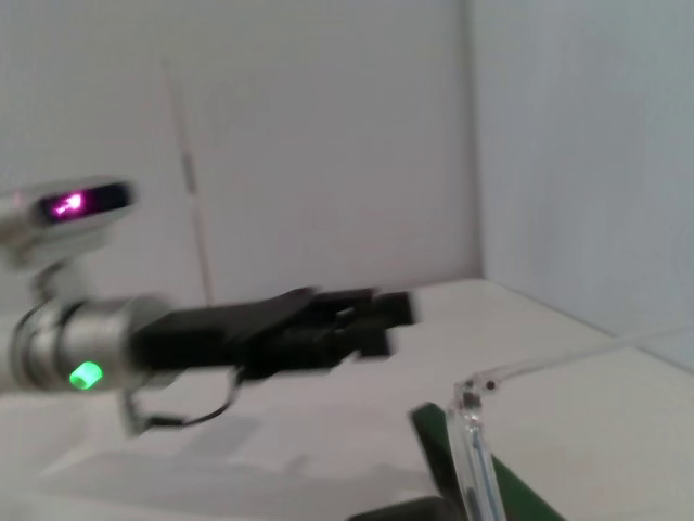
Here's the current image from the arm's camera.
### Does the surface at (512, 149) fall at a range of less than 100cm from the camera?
yes

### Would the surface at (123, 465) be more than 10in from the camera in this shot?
yes

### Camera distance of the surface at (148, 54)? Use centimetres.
73.3cm

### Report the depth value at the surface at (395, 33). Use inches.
32.6in

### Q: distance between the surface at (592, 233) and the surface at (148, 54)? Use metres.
0.531m

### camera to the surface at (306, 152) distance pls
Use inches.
32.4in

